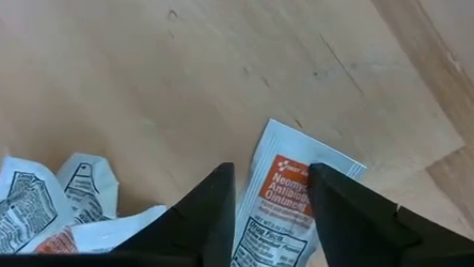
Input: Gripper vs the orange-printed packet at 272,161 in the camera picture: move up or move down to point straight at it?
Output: up
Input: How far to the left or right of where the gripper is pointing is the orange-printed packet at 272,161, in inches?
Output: left: 0.2 in
